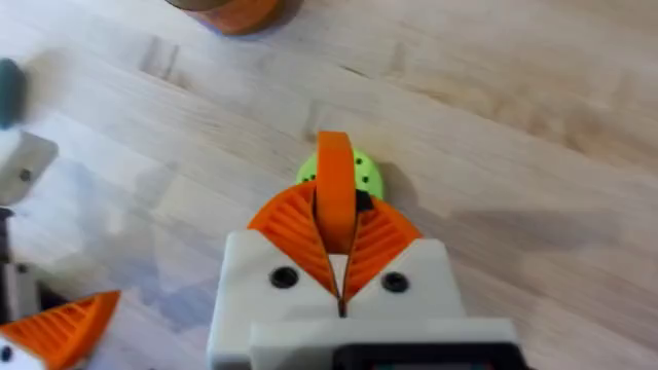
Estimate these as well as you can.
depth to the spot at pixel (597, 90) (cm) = 35
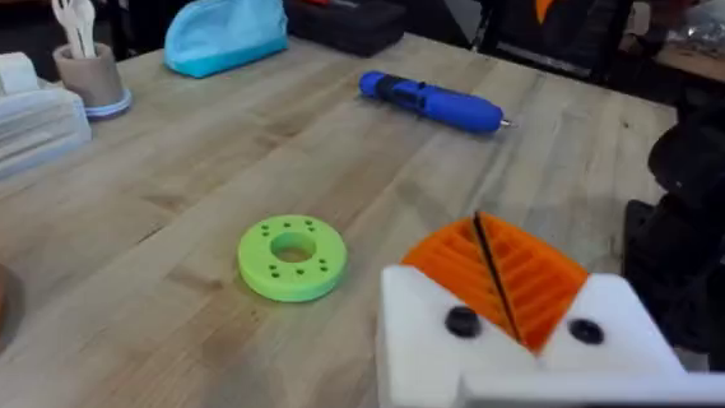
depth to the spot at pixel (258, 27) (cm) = 72
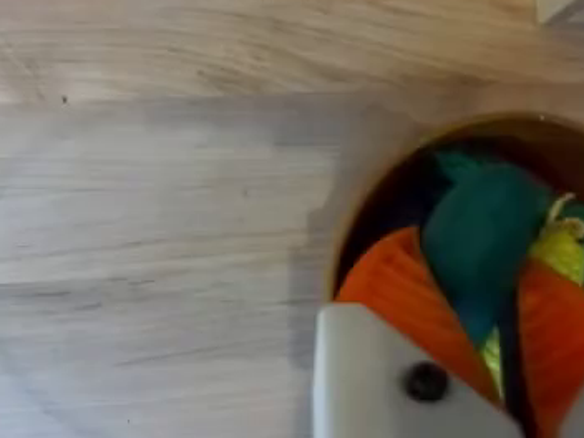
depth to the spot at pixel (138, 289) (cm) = 32
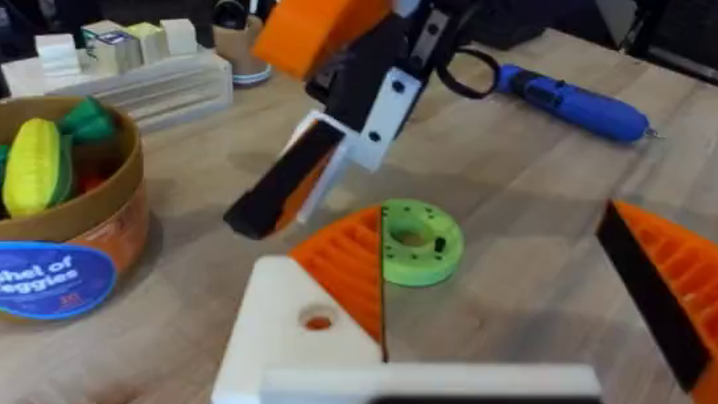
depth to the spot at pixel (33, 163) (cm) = 29
